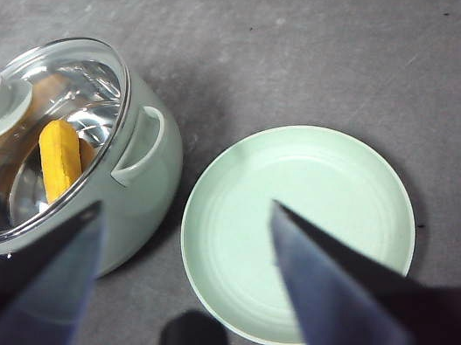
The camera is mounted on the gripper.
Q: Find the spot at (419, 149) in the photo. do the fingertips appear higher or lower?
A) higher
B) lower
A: B) lower
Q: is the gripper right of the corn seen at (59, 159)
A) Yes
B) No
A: A) Yes
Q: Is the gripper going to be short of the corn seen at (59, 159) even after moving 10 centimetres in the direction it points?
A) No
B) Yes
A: B) Yes
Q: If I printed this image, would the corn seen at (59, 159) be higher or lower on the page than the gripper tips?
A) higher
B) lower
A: A) higher
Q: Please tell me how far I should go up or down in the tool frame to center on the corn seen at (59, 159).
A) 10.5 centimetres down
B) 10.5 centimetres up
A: A) 10.5 centimetres down
